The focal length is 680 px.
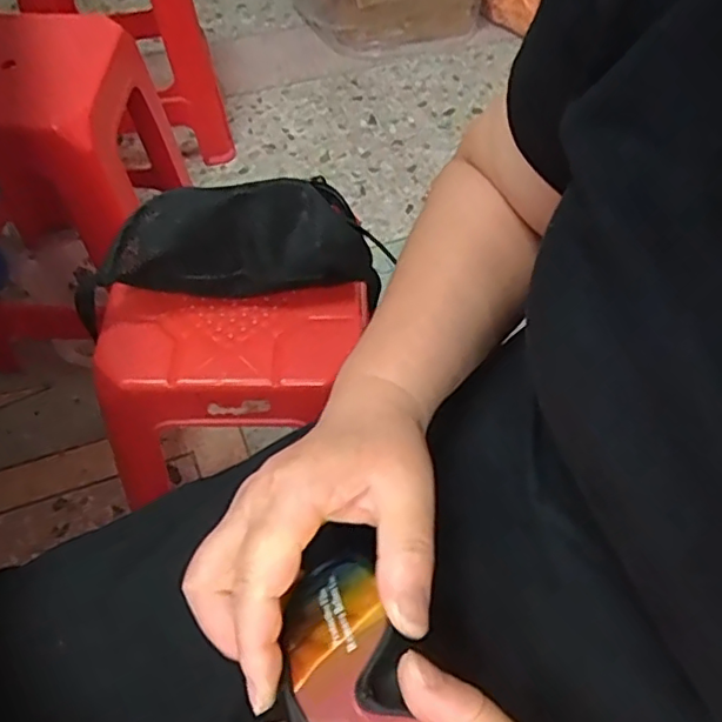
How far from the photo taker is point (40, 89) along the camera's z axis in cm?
84.5

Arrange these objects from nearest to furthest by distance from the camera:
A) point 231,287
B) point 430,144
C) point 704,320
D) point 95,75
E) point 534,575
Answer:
point 704,320
point 534,575
point 231,287
point 95,75
point 430,144

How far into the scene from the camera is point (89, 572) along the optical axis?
39.9cm

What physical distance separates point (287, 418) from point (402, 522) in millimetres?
430

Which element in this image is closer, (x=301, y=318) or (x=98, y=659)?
(x=98, y=659)

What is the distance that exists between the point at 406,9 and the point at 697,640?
173.0 centimetres

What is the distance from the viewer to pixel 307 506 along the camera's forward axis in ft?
0.90

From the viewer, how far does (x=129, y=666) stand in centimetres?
38.7

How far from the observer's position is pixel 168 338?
0.69m

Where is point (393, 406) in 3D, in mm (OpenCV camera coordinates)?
(15, 21, 318)

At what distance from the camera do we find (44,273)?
1146 mm

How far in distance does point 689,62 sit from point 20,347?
3.792ft

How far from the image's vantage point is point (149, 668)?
1.284 feet

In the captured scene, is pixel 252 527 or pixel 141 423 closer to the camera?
pixel 252 527

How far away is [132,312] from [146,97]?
56.0 centimetres

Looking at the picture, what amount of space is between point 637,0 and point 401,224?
117.0 centimetres

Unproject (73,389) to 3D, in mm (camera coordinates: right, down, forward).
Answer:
(-466, 47, 1100)

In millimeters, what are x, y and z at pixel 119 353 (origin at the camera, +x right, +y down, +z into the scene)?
(-237, -7, 665)

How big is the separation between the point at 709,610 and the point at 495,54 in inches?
70.56

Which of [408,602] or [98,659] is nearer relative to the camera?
[408,602]

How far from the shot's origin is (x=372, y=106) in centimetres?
160.1

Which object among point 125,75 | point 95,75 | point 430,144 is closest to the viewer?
point 95,75

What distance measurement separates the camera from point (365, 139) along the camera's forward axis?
5.041ft
